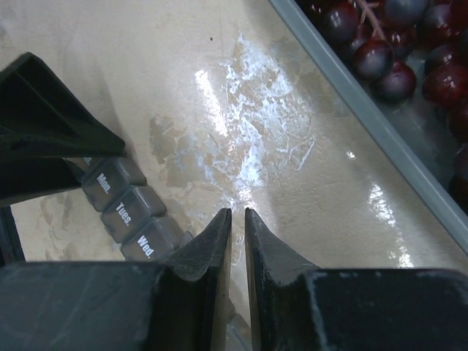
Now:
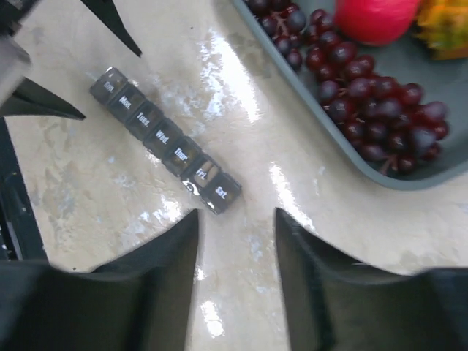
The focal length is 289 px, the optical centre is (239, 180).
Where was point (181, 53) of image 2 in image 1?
[197, 83]
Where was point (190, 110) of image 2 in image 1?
[213, 177]
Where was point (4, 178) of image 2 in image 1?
[10, 257]
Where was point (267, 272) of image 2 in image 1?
out of view
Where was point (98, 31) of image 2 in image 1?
[90, 62]
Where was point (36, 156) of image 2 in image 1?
[36, 234]
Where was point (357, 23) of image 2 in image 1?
out of view
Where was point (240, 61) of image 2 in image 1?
[292, 89]
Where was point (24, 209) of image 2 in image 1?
hidden
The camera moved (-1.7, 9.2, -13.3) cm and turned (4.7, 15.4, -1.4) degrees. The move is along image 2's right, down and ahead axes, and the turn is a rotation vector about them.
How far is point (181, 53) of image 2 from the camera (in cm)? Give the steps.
Match in image 1: (197, 83)
Lens distortion: small
With the camera's turn undone = (197, 83) rotated by (-4.7, -15.4, 1.4) degrees = (117, 100)
Parallax in x = 117 − 181 = -64 px
Pixels from centre = 117 − 239 = -122 px
Depth = (focal length × move right − pixels from centre × move ahead) / parallax = (289 × (-1.7) − (-122) × (-13.3)) / (-64) = (-491.3 − 1622.6) / (-64) = -2113.9 / (-64) = 33.0 cm
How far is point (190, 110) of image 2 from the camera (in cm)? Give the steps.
Match in image 1: (213, 177)
Lens distortion: small
With the camera's turn undone = (213, 177) rotated by (-4.7, -15.4, 1.4) degrees = (130, 200)
Parallax in y = 200 − 110 = 90 px
Pixels from centre = 200 − 180 = 20 px
Depth = (focal length × move down − pixels from centre × move ahead) / parallax = (289 × 9.2 − 20 × (-13.3)) / 90 = (2658.8 − (-266)) / 90 = 2924.8 / 90 = 32.5 cm
